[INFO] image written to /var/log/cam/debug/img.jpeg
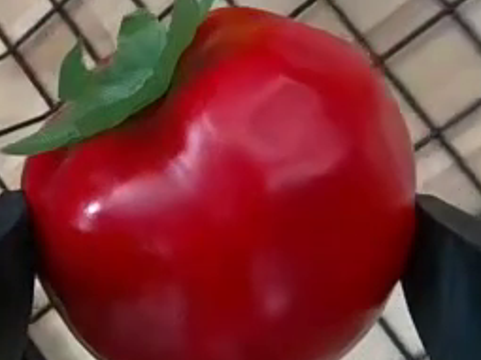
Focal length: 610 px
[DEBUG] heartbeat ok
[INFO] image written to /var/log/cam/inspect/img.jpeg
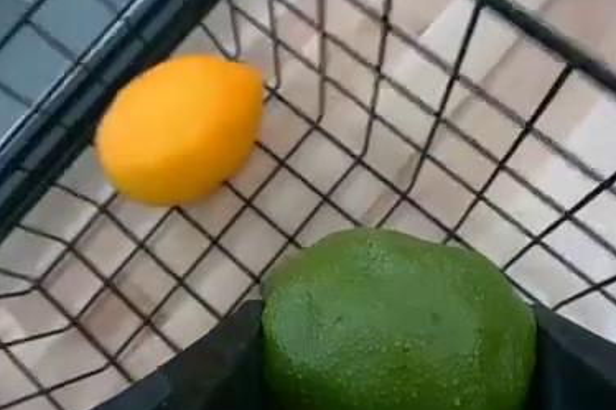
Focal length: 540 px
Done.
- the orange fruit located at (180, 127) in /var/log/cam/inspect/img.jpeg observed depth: 8.5 inches.
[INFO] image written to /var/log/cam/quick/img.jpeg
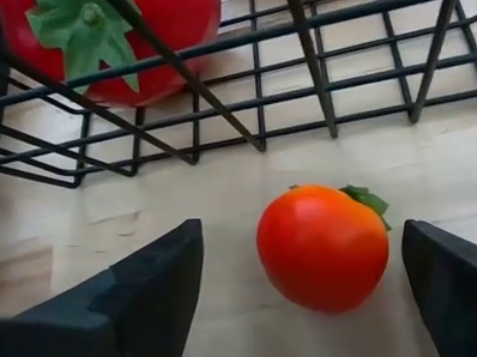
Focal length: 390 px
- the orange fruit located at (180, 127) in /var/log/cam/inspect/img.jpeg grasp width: 2.4 inches.
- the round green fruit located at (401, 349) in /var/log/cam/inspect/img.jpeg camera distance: 3.2 inches.
